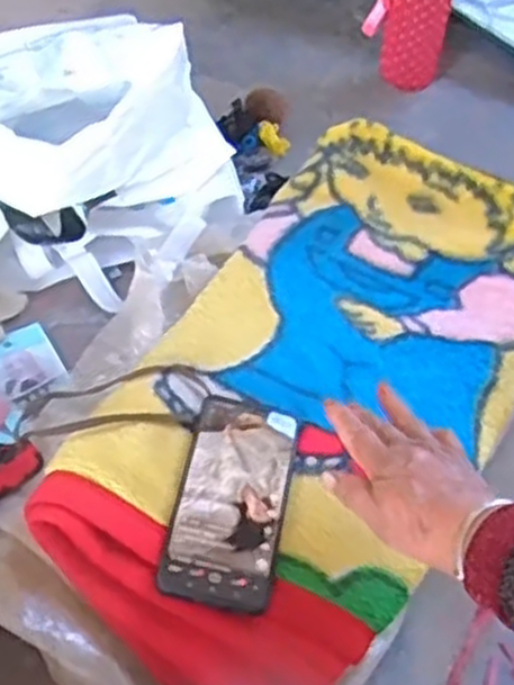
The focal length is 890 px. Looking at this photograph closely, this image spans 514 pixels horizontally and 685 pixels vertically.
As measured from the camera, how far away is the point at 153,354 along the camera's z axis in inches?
29.13

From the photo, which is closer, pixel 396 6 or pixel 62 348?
pixel 62 348

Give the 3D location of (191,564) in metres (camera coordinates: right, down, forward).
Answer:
(-0.044, 0.150, 0.608)

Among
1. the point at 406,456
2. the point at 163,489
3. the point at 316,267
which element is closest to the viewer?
the point at 406,456

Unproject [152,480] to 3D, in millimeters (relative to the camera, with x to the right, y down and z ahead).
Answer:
(-74, 99, 643)

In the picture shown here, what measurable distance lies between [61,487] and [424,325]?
1.160 feet

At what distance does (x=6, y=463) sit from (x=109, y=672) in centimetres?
16.8

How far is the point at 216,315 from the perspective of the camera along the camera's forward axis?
0.772 metres

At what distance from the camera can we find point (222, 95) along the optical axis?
1198mm

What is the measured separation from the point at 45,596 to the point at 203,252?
37.2cm

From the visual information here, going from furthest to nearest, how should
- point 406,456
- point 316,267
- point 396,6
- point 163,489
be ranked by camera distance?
point 396,6
point 316,267
point 163,489
point 406,456

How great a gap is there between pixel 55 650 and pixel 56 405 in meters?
0.224

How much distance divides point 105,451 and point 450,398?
29.2cm

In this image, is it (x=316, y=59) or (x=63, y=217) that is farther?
(x=316, y=59)

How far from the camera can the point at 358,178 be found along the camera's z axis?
852mm

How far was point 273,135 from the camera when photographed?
1105mm

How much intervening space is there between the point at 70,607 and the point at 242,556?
122 mm

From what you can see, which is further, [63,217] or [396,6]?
[396,6]

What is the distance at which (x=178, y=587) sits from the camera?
1.974 ft

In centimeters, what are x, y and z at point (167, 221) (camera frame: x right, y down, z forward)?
(-9.7, -13.2, 97.0)

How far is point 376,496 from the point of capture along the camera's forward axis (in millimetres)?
572

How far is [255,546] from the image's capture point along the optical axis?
0.626 meters

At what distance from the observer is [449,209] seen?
2.772 feet
